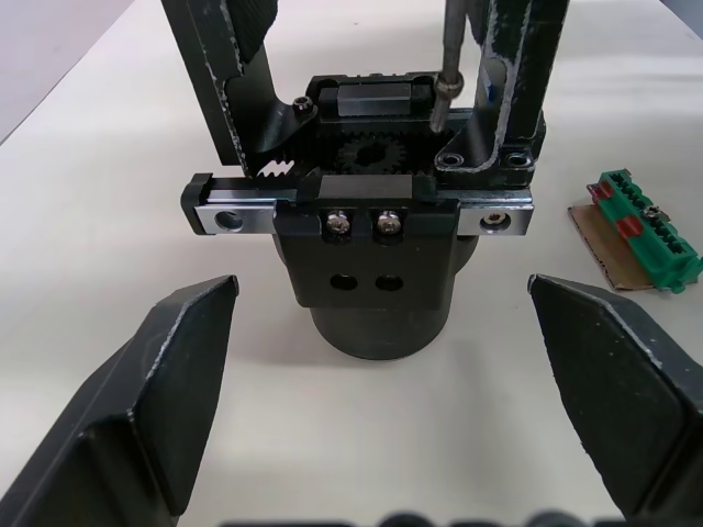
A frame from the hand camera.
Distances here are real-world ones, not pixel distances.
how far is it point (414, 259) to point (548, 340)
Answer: 3.4 centimetres
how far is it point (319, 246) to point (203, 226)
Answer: 2.9 centimetres
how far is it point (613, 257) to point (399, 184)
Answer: 10.4 centimetres
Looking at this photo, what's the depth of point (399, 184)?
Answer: 8.3 centimetres
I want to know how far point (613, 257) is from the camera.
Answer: 14.7 centimetres
